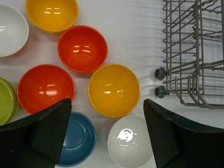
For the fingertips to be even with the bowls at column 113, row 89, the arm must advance 12.6 cm.
